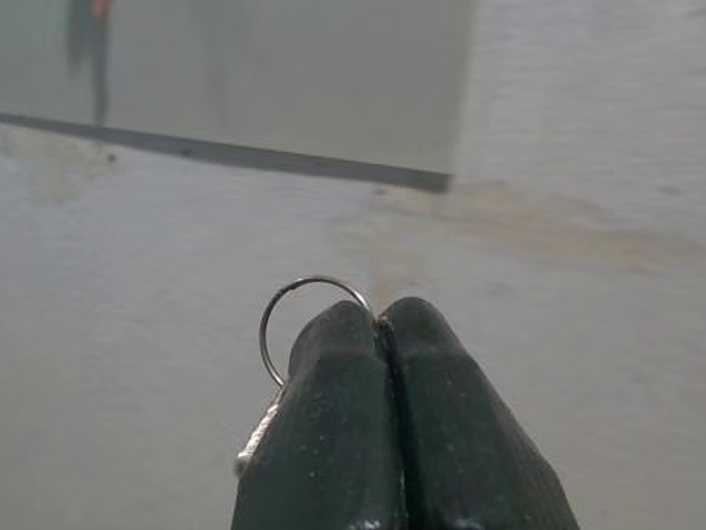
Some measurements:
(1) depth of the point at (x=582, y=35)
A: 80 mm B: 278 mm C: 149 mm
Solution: B: 278 mm
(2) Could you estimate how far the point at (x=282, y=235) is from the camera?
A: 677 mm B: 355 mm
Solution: B: 355 mm
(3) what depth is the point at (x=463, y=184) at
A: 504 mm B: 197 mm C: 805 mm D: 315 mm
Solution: D: 315 mm
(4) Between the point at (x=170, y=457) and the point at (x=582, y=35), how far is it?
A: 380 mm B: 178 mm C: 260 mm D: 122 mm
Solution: A: 380 mm
